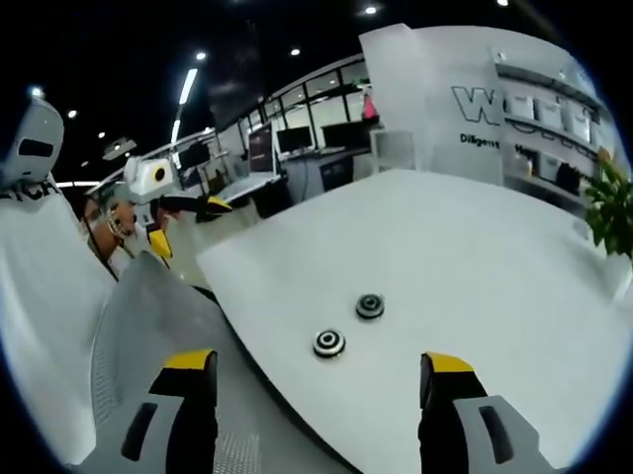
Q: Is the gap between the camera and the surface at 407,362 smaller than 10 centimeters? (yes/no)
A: No.
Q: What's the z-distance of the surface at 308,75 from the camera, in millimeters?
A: Its depth is about 2992 millimeters.
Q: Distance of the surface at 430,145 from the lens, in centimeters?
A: That's 195.4 centimeters.
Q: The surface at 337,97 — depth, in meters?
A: About 3.016 meters from the camera.
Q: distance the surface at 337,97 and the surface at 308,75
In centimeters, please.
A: Close to 85.2 centimeters.
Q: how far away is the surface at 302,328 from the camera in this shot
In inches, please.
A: The depth is 11.9 inches.
